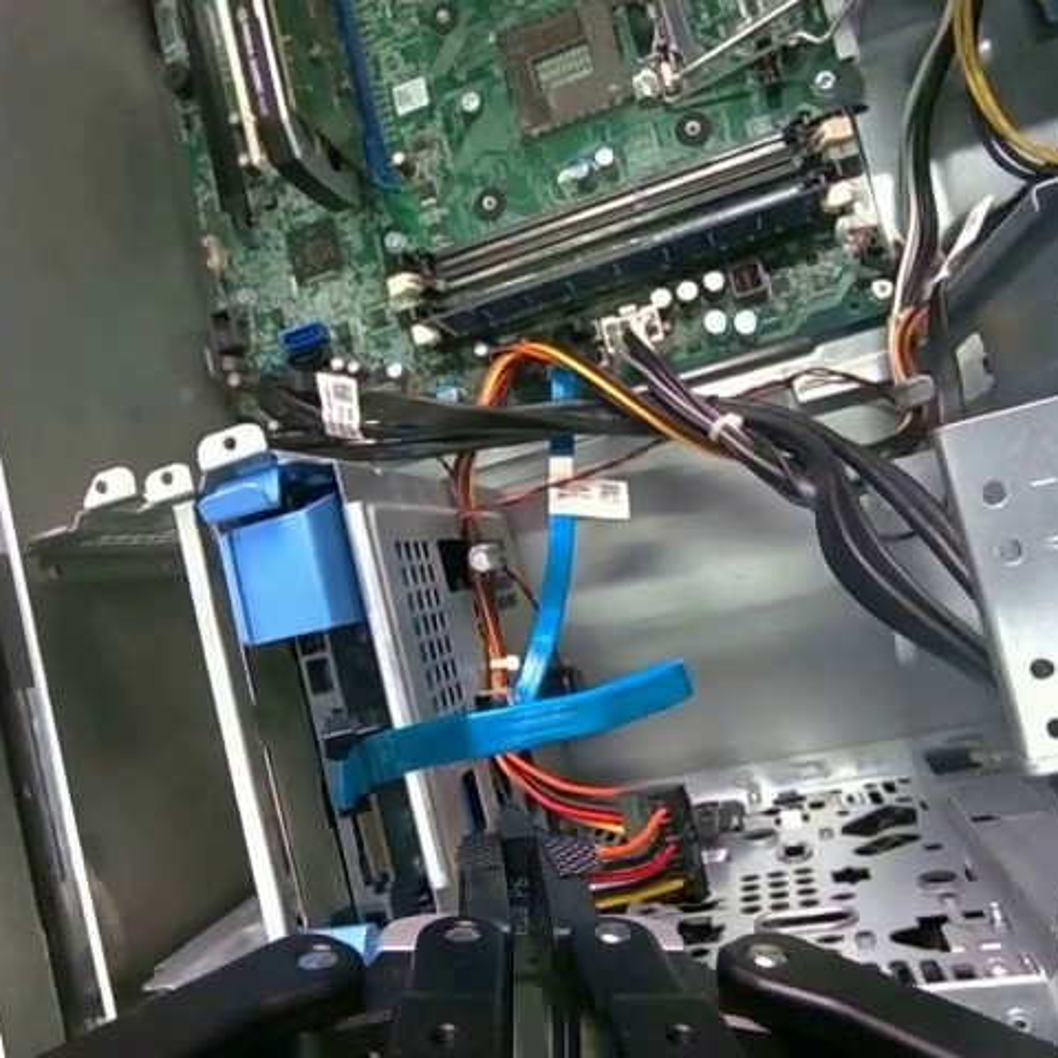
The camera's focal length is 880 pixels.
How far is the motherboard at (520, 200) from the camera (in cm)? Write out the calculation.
True span ≈ 25.9 cm
Endpoints: (197, 200), (869, 200)
Apparent span = 869 − 197 = 672 px
Distance from the camera = focal length × true span / apparent span = 880 × 25.9 / 672 = 33.9 cm
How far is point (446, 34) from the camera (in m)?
0.331
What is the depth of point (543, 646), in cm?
27.0
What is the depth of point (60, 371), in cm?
24.8
